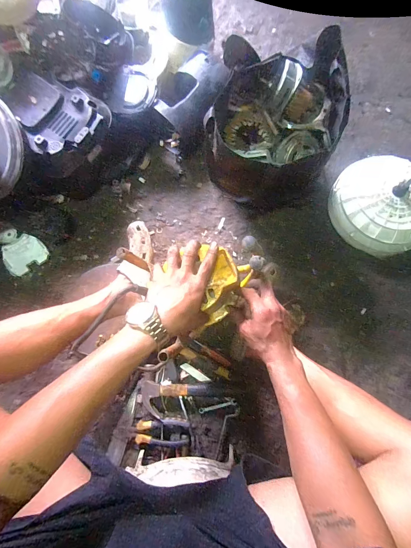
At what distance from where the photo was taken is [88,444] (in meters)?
0.474

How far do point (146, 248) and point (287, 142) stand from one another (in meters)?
0.424

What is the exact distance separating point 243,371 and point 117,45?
99.2 cm

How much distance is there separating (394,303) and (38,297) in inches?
39.48

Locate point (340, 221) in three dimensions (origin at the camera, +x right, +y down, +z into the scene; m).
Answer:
(0.391, -0.153, 0.809)

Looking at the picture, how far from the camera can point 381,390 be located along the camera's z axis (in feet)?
2.425

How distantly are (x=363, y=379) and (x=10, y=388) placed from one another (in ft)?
2.644

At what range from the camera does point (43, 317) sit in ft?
1.836

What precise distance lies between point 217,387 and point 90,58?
0.921 m

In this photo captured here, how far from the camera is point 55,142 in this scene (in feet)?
2.268

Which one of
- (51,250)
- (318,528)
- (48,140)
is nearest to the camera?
(318,528)

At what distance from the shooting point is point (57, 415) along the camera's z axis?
312 mm

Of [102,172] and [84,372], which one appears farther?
[102,172]

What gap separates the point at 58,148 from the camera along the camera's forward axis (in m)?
0.700

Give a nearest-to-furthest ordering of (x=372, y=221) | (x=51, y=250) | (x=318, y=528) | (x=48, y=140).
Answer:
1. (x=318, y=528)
2. (x=48, y=140)
3. (x=372, y=221)
4. (x=51, y=250)

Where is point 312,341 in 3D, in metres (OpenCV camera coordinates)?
(0.292, 0.186, 0.764)

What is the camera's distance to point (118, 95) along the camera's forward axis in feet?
2.569

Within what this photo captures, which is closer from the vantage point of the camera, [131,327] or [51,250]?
[131,327]

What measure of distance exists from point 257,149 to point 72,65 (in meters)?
0.525

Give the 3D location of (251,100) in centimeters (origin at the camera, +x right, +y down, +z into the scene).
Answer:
(10.6, -40.5, 65.0)

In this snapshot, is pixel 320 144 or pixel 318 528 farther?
pixel 320 144

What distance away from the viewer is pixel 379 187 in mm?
777

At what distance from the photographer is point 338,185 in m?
0.827
